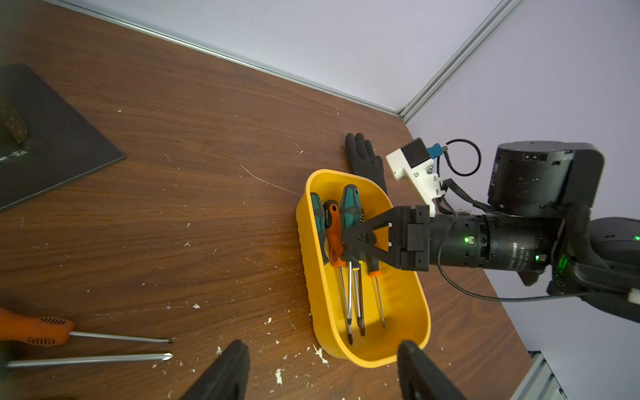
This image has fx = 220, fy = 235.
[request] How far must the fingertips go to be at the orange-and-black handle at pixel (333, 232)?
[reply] I estimate 0.255 m.
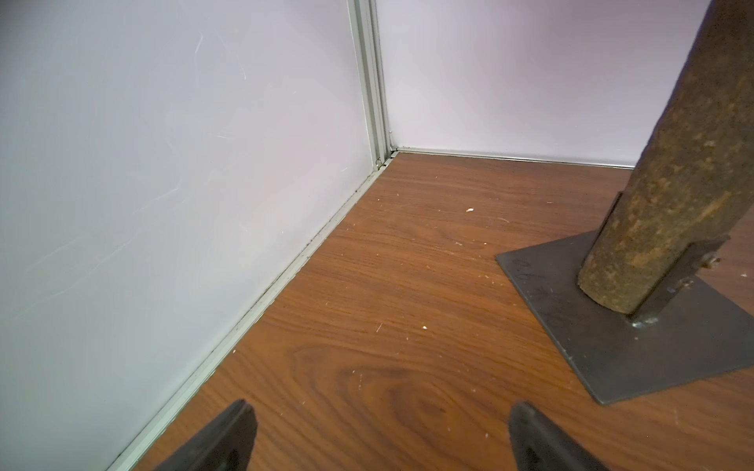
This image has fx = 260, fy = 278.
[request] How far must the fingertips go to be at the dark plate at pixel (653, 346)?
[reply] I estimate 0.229 m.
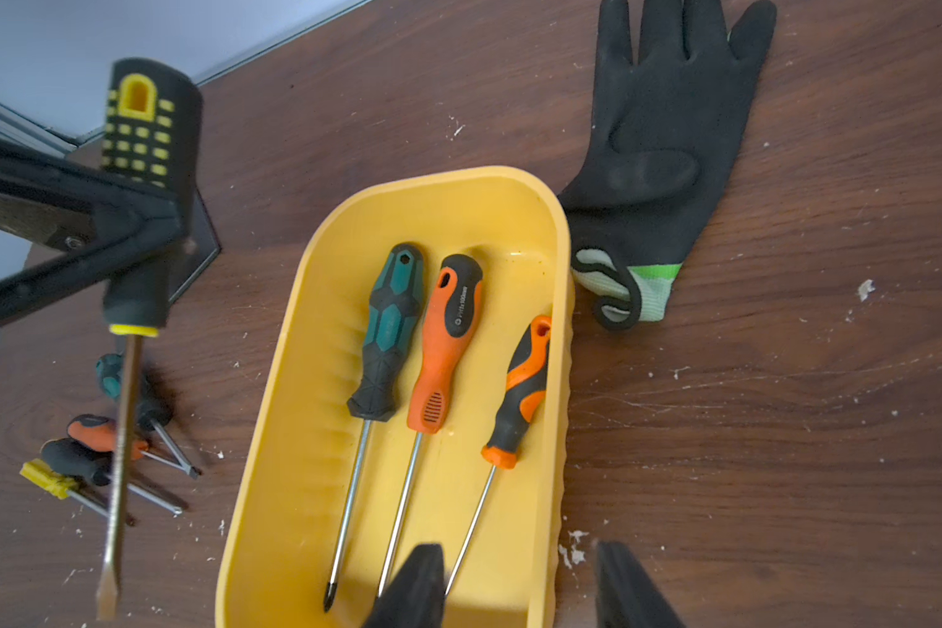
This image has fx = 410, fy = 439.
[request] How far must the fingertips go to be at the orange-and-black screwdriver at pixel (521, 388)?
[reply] I estimate 0.129 m.
